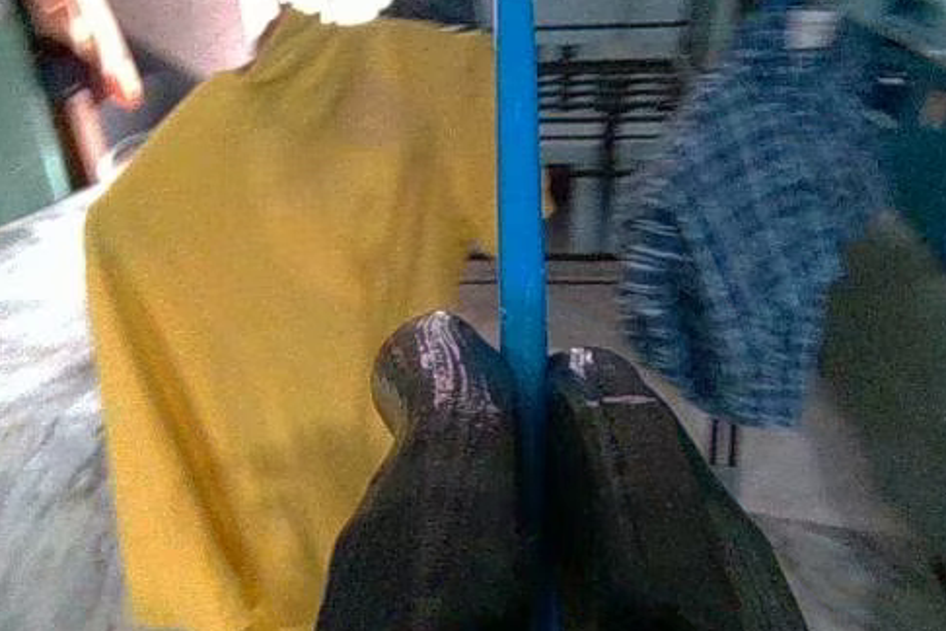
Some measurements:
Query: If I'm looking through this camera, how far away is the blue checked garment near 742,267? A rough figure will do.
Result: Approx. 52 cm
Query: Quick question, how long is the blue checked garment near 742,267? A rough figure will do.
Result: Approx. 28 cm
